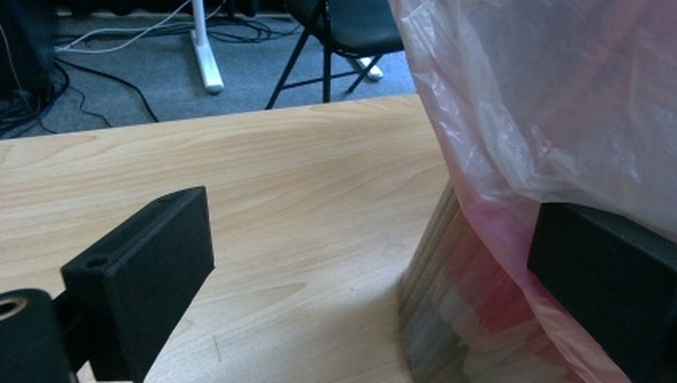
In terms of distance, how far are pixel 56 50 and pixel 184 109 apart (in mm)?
622

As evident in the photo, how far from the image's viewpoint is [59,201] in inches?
9.59

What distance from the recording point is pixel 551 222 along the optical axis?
8.4cm

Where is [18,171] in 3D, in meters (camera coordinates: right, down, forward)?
(-0.237, -0.015, 0.255)

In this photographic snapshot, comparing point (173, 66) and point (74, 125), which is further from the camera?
point (173, 66)

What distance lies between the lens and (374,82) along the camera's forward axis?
158.3cm

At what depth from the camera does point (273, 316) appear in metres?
0.215

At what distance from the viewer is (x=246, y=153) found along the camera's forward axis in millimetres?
309

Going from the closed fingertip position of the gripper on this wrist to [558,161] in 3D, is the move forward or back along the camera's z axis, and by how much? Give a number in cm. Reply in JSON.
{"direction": "back", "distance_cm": 2.9}

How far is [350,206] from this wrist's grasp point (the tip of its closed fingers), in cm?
17.4

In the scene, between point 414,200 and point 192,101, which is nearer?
point 414,200

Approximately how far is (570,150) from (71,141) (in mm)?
344

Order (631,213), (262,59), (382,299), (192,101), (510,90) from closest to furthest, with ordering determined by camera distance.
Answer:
(631,213) < (510,90) < (382,299) < (192,101) < (262,59)

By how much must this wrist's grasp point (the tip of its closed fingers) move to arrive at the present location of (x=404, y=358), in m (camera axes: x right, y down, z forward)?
(0.031, 0.094, 0.097)

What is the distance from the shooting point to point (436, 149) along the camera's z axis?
362mm

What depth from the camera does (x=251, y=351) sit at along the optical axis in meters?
0.199

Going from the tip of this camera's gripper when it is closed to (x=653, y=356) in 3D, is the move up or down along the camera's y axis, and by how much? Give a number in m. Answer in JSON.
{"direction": "down", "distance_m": 0.022}

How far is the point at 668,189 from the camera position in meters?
0.071

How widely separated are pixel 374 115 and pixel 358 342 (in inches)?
9.78

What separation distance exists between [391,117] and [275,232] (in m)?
0.204

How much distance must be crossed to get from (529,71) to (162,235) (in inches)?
3.89

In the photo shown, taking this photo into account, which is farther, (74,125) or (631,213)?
(74,125)

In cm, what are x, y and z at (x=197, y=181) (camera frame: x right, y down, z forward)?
(-11.4, -0.9, 27.8)

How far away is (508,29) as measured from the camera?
95 millimetres

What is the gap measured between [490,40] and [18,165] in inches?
12.92

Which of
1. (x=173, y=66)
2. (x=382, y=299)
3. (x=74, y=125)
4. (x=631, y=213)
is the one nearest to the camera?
(x=631, y=213)

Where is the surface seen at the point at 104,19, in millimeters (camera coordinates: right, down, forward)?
(-1088, -800, 1597)
